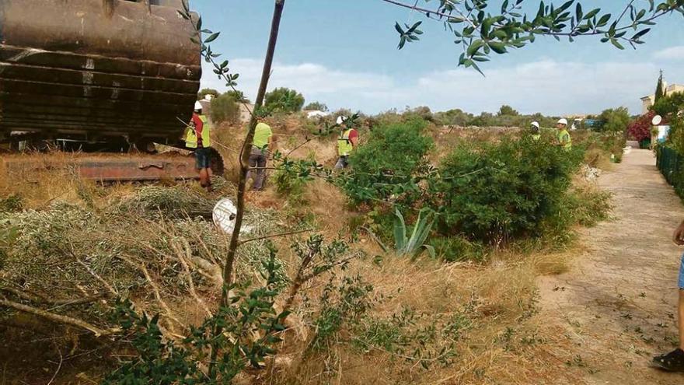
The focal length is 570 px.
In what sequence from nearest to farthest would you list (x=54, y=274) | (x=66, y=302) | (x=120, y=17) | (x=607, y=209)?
(x=66, y=302)
(x=54, y=274)
(x=120, y=17)
(x=607, y=209)

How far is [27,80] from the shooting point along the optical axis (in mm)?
5820

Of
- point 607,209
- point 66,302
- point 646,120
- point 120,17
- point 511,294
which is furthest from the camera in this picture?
point 646,120

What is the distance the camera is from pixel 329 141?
63.0 ft

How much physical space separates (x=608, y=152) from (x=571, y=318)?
19.9 m

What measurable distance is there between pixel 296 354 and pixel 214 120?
25840mm

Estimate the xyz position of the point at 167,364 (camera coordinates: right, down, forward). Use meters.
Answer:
(-0.60, 0.59, 1.96)

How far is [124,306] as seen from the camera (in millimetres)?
2053

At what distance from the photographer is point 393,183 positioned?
2.25 meters

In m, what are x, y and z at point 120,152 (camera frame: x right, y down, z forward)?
(-3.27, -0.60, 8.46)

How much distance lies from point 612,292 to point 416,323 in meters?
2.87

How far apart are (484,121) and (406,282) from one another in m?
42.4

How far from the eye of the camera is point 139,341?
200 cm

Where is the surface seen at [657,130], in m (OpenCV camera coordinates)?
(16.79, -3.31, 30.58)

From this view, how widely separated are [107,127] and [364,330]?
530 centimetres

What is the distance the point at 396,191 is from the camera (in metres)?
2.10

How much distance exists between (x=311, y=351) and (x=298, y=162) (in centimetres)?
110

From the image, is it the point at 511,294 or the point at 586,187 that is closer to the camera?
the point at 511,294

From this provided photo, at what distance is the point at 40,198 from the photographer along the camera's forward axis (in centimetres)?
657

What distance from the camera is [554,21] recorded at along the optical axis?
1669 millimetres

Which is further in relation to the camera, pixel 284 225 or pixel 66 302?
pixel 284 225

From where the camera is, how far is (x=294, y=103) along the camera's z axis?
2.13m

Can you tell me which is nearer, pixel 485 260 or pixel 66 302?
pixel 66 302
